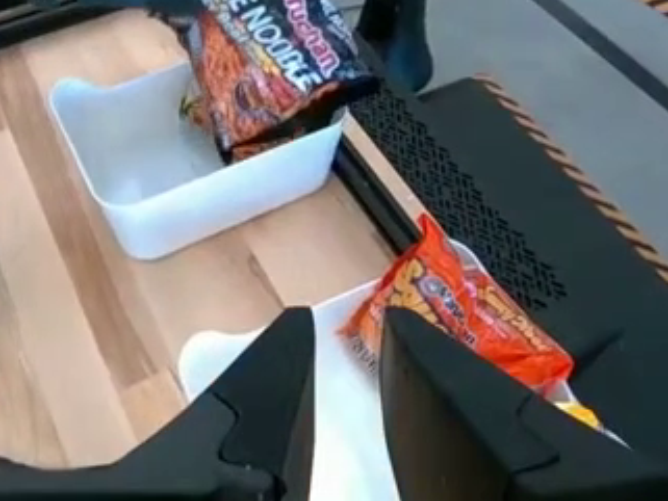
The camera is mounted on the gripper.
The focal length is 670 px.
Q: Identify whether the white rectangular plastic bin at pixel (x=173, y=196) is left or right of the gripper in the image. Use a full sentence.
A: The lateral correction needed for the white rectangular plastic bin at pixel (x=173, y=196) is to the left.
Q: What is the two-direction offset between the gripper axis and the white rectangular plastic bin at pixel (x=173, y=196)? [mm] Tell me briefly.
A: Shift 87 mm left and 88 mm down.
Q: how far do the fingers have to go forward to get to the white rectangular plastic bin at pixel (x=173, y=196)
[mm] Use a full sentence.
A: Along where the gripper points, the separation between its tips and the white rectangular plastic bin at pixel (x=173, y=196) is 339 mm.
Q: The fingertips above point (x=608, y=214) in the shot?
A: No.
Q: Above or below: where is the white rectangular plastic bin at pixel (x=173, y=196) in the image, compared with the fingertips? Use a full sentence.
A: In the image, the white rectangular plastic bin at pixel (x=173, y=196) is above the fingertips.
